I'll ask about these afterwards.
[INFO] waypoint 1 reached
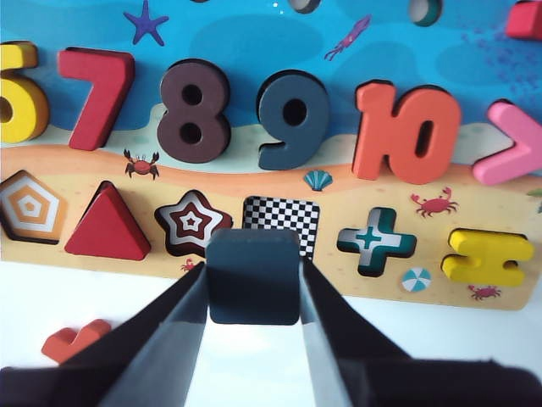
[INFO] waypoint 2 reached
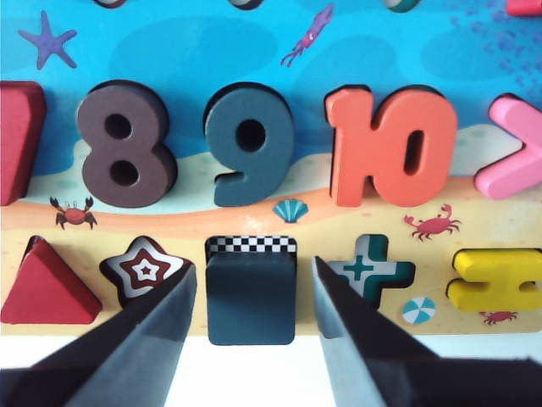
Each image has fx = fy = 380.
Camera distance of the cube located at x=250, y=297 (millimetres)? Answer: ~139 millimetres
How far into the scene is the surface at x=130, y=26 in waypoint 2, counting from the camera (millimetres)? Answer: ~114 millimetres
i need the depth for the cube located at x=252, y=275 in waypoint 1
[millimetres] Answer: ~116 millimetres
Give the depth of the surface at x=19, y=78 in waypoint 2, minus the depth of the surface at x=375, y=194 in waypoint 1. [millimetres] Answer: -49 millimetres
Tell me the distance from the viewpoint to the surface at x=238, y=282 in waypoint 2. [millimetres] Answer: ~137 millimetres
